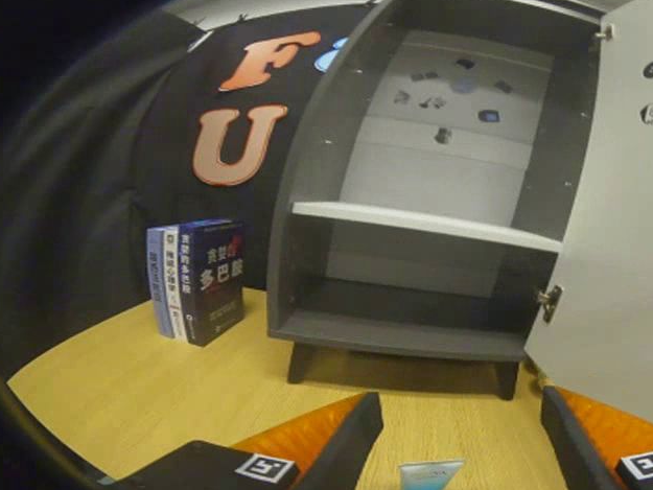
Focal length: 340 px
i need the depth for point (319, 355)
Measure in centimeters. Its depth is about 63.1 centimeters.
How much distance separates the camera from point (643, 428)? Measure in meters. Somewhere near 0.059 meters.
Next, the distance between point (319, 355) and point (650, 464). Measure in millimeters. I get 626 millimeters.
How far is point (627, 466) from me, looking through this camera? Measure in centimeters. Point (627, 466) sits about 4.2 centimeters away.
